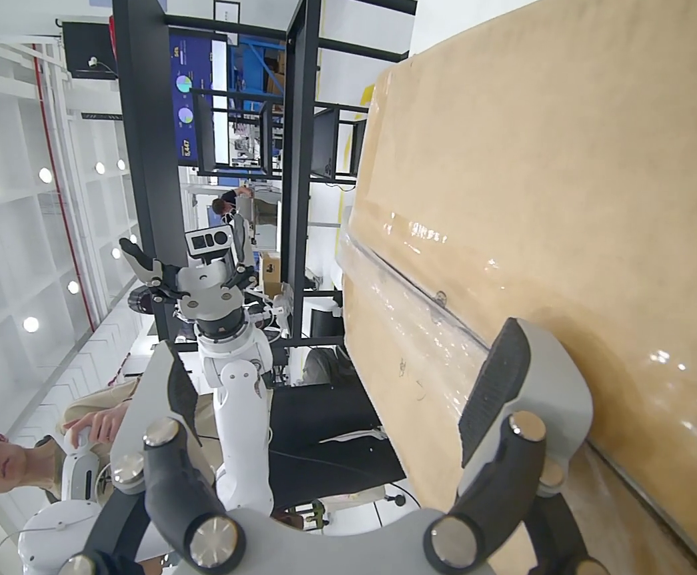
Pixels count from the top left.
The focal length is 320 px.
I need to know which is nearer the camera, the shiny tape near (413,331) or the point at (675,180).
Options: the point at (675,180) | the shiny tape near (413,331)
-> the point at (675,180)
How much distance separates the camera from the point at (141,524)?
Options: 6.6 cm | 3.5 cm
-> 6.6 cm
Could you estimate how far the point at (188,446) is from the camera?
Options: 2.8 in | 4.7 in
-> 2.8 in
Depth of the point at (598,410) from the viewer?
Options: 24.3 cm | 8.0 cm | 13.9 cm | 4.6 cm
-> 8.0 cm
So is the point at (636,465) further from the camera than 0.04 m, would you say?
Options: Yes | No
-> Yes
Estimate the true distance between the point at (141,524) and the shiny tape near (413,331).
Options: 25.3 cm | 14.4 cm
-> 14.4 cm
